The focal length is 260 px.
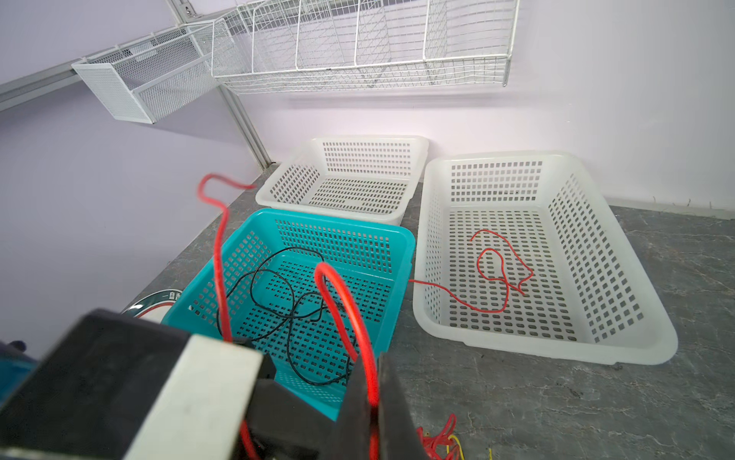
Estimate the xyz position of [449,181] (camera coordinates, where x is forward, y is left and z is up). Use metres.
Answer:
(0.543, -0.163, 0.079)

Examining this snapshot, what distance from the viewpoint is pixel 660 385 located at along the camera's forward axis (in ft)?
1.025

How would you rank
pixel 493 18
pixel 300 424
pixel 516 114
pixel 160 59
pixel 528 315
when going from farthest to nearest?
pixel 160 59, pixel 516 114, pixel 493 18, pixel 528 315, pixel 300 424

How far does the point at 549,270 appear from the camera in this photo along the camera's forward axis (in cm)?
43.1

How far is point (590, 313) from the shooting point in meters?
0.356

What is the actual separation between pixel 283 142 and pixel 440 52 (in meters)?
0.547

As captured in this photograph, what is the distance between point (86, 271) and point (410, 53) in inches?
31.85

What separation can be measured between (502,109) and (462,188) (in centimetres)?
16.1

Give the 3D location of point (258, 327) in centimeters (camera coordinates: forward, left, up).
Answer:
(47.0, 20.6, -18.3)

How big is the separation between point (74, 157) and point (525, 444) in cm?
89.0

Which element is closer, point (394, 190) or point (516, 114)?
point (516, 114)

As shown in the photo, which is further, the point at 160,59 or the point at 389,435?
the point at 160,59

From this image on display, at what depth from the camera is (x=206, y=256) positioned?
63.3 centimetres

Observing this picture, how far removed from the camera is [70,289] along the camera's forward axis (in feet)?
1.772

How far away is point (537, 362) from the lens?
1.161ft

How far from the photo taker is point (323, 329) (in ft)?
1.450

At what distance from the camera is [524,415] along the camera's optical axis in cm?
31.9
